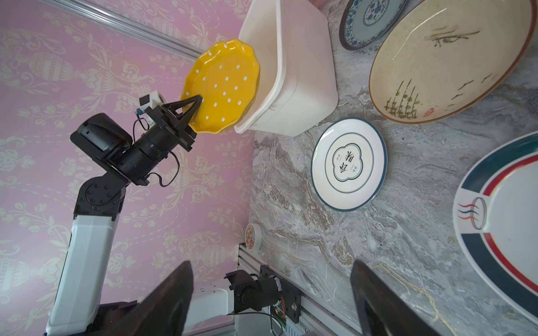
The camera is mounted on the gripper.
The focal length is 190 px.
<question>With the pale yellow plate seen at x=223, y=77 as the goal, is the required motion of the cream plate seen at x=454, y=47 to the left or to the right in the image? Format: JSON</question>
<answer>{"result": "left"}</answer>
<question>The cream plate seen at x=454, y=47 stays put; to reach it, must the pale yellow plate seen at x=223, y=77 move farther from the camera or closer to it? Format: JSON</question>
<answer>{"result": "closer"}</answer>
